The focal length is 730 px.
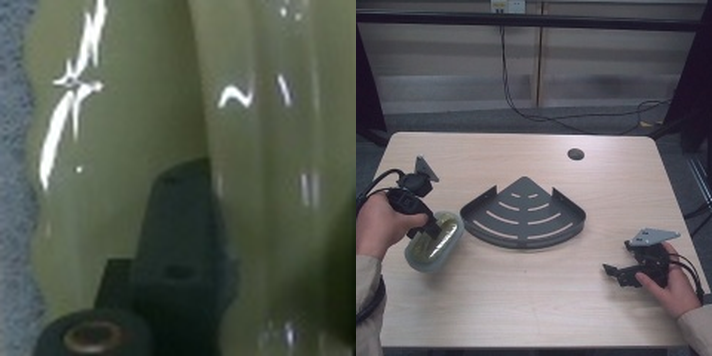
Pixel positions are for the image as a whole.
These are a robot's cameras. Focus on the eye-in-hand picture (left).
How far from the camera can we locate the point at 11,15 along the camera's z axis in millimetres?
106

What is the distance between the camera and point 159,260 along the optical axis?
0.252 feet

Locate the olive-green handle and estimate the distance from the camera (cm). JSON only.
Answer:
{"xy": [216, 89], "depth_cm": 8.9}

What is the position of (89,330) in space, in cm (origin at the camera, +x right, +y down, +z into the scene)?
(-0.9, 1.5, 7.3)

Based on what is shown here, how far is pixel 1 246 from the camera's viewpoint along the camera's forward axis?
12.7 centimetres

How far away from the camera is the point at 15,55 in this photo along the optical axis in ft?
0.353

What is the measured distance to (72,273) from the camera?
104 mm

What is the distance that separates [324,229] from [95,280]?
0.033 metres

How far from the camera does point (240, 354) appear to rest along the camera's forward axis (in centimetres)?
9.2

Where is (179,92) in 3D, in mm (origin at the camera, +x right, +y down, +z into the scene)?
(0, -12, 98)

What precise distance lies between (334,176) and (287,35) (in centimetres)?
1.9

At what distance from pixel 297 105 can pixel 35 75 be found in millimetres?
36

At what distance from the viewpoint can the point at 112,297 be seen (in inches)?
3.28

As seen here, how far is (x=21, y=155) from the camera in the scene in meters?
0.113
